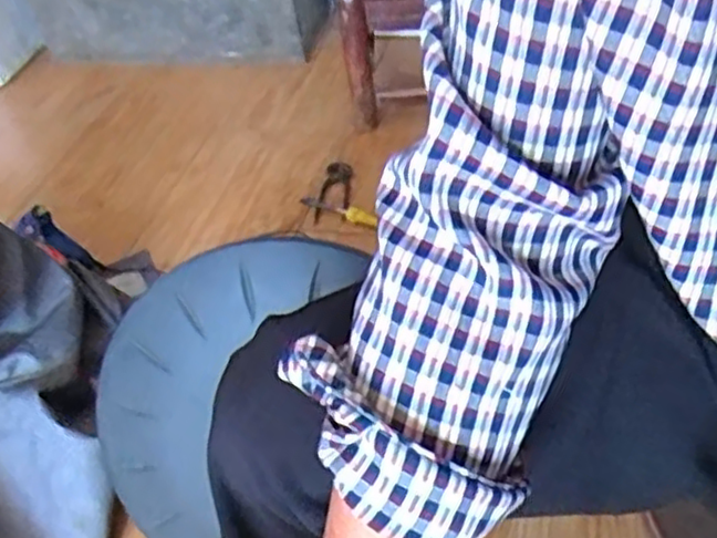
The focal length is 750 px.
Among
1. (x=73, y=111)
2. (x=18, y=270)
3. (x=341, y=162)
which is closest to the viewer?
(x=18, y=270)

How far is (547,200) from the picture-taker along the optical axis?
1.060ft

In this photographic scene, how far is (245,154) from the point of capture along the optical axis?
152.3cm

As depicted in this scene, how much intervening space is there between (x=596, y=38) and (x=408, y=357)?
0.526 ft

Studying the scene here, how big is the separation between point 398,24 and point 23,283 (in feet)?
2.615

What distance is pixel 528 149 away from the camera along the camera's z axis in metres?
0.332

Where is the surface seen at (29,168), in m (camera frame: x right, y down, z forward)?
(-0.733, -0.223, 1.664)

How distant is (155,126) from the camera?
166.4 cm

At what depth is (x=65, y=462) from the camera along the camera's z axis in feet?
3.050

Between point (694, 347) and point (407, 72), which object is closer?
point (694, 347)

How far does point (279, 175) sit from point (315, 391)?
3.659ft

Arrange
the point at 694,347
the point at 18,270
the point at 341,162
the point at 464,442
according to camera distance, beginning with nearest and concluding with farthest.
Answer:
the point at 464,442, the point at 694,347, the point at 18,270, the point at 341,162

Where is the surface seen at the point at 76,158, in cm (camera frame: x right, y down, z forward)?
(-62.4, -24.4, 165.3)

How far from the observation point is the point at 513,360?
34.7cm

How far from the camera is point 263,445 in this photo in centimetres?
40.9

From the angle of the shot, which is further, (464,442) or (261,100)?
(261,100)

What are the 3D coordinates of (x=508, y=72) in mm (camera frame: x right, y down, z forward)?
(64, -84, 318)

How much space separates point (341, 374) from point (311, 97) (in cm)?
131.8

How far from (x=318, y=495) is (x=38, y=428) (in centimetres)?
67.2

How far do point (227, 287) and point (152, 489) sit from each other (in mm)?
259

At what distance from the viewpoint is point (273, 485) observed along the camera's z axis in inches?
16.23

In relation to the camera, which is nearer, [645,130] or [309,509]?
[645,130]

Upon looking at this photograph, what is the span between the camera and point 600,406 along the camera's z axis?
43.7cm
